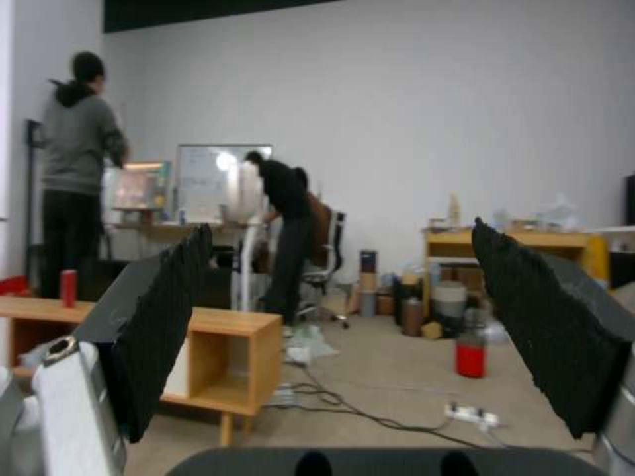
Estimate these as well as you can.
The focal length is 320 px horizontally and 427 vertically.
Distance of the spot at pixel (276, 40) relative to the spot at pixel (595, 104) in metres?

Approximately 3.97 m.

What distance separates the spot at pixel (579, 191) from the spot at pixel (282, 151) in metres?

Approximately 3.58 m.

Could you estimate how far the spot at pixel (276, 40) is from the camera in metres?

Approximately 4.52 m.

